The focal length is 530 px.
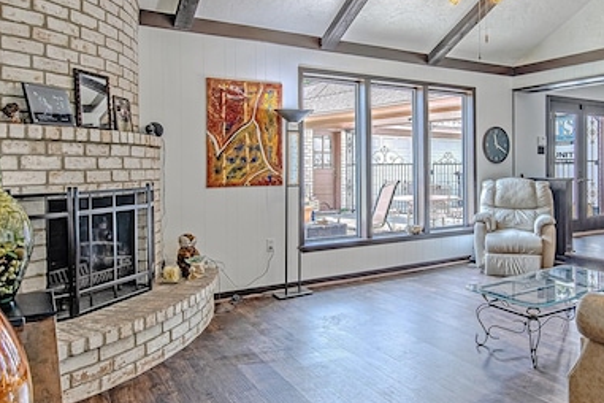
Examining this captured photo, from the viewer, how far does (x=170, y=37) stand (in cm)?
493

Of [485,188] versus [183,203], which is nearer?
[183,203]

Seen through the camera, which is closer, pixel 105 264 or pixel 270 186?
pixel 105 264

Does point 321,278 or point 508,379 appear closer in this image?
point 508,379

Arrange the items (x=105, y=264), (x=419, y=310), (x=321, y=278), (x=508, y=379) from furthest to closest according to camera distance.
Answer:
(x=321, y=278)
(x=419, y=310)
(x=105, y=264)
(x=508, y=379)

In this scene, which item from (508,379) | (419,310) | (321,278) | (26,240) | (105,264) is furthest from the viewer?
(321,278)

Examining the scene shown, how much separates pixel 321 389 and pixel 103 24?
2.90 m

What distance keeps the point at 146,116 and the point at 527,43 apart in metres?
4.79

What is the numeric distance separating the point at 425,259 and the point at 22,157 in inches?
179

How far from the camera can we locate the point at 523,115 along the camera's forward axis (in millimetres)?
7172

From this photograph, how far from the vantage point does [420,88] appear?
250 inches

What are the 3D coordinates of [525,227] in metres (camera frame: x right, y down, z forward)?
(2.68, 0.32, 6.04)

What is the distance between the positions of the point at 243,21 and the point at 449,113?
3069mm

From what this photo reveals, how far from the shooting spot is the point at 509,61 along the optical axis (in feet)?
22.6

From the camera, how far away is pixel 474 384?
3.09 m

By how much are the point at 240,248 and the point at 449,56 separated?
357 cm

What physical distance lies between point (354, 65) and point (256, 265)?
2.45 m

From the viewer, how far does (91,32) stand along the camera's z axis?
3.75 meters

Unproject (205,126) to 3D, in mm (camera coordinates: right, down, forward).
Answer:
(-889, -721, 5099)

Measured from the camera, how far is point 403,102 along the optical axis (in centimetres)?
657

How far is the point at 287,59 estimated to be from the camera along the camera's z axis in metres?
5.48

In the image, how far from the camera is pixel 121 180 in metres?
4.02

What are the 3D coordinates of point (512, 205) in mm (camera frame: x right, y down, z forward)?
(2630, 51, 6278)
